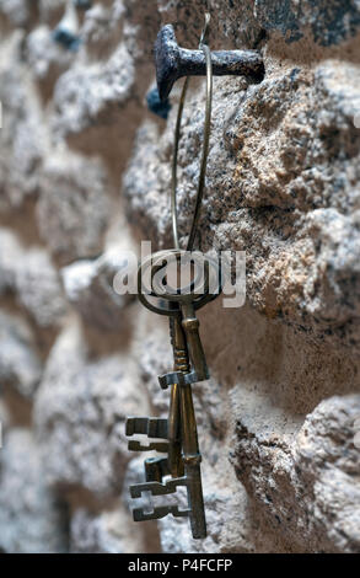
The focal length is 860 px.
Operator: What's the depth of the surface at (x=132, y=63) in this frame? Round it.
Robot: about 19 inches
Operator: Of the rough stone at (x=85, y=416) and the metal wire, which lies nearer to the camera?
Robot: the metal wire
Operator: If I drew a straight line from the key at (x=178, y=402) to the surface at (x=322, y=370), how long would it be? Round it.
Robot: about 3 inches
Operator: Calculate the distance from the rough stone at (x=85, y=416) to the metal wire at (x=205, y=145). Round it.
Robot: about 9 inches
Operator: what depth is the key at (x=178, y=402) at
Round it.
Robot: about 15 inches
